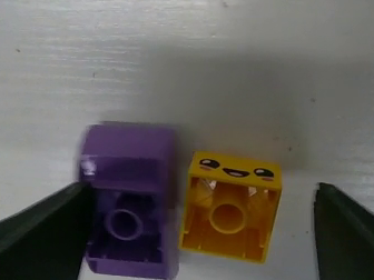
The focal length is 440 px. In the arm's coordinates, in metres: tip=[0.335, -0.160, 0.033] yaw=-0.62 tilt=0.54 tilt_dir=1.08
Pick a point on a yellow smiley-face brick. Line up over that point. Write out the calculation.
Yellow smiley-face brick: at (232, 221)
Spot straight below the gripper: (193, 191)
Offset right in the image ≈ 0.014 m
Offset up in the image ≈ -0.011 m
Image right, in the arm's axes = (cos(yaw), sin(yaw)) = (cos(-0.62), sin(-0.62)) = (0.814, -0.581)
Image up, in the arm's axes = (-sin(yaw), cos(yaw)) = (0.581, 0.814)
Move = offset right × image right + offset up × image up = 0.014 × (0.814, -0.581) + (-0.011) × (0.581, 0.814) = (0.005, -0.017) m
New position = tip + move = (0.335, -0.160) + (0.005, -0.017) = (0.340, -0.177) m
Length of the move = √(0.005² + (-0.017)²) = 0.018 m
Lined up before the move (within 0.02 m)? 0.018 < 0.02, so yes
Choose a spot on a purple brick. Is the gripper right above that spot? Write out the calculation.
Purple brick: at (130, 214)
Spot straight below the gripper: (193, 191)
Offset right in the image ≈ -0.020 m
Offset up in the image ≈ -0.006 m
Image right, in the arm's axes = (cos(yaw), sin(yaw)) = (cos(-0.62), sin(-0.62)) = (0.814, -0.581)
Image up, in the arm's axes = (-sin(yaw), cos(yaw)) = (0.581, 0.814)
Move = offset right × image right + offset up × image up = -0.020 × (0.814, -0.581) + (-0.006) × (0.581, 0.814) = (-0.020, 0.007) m
New position = tip + move = (0.335, -0.160) + (-0.020, 0.007) = (0.315, -0.153) m
Length of the move = √((-0.020)² + 0.007²) = 0.021 m
Lined up (within 0.02 m)? 0.021 ≥ 0.02, so no
